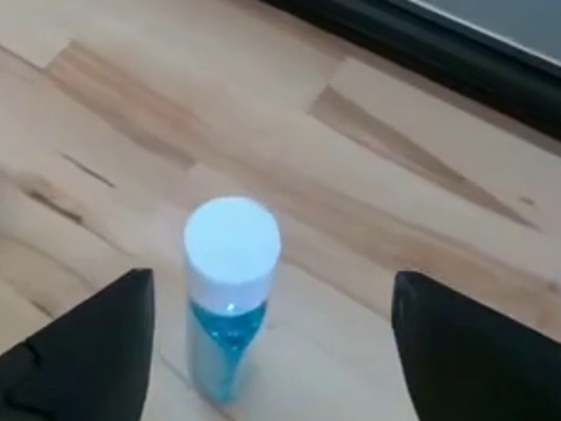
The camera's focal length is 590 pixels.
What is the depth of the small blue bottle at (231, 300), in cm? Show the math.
True span ≈ 1.9 cm
Edges: (188, 300), (266, 300)
Span in the image = 266 − 188 = 78 px
Distance = focal length × true span ÷ span in the image = 590 × 1.9 ÷ 78 = 14.4 cm
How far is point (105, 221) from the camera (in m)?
0.238
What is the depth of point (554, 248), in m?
0.226
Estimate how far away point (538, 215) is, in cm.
23.3
